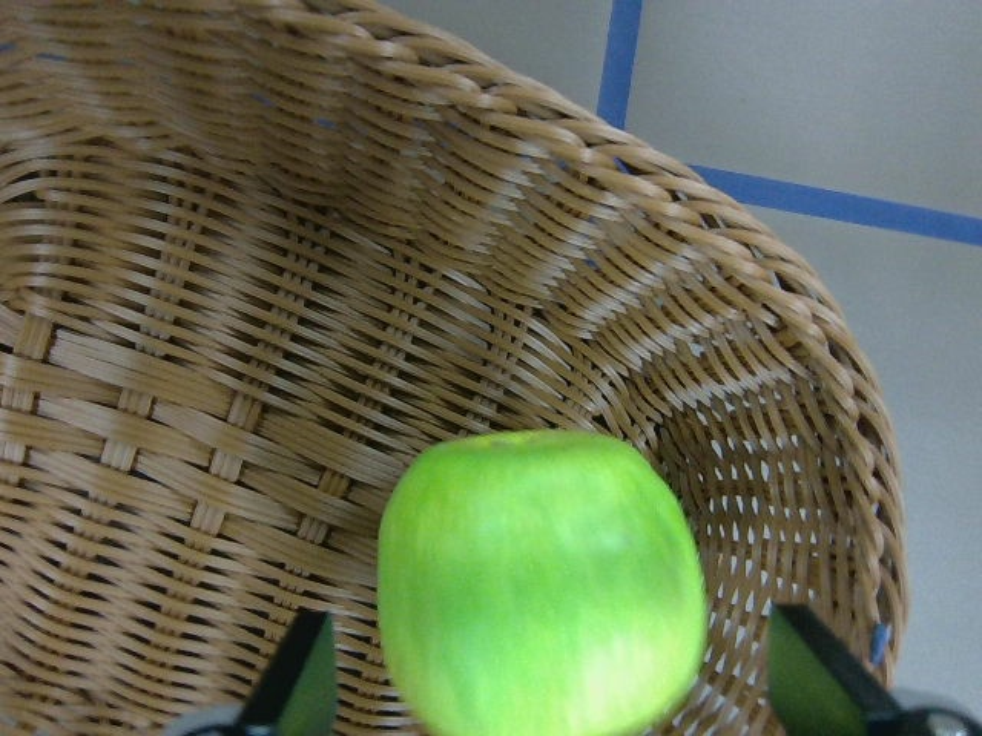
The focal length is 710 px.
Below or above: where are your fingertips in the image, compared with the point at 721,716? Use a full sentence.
In the image, the fingertips are above the point at 721,716.
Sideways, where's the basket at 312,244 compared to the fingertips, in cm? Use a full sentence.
The horizontal offset in the image from the tool tip to the basket at 312,244 is 6.7 centimetres to the left.
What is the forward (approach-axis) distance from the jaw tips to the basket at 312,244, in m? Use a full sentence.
The basket at 312,244 lies ahead of the gripper tips, along the gripper axis, by 0.062 metres.
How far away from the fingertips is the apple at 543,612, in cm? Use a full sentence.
Distance from the claw tips to the apple at 543,612 is estimated at 0.5 centimetres.
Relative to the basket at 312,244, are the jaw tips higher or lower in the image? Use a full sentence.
The jaw tips are lower in the image.
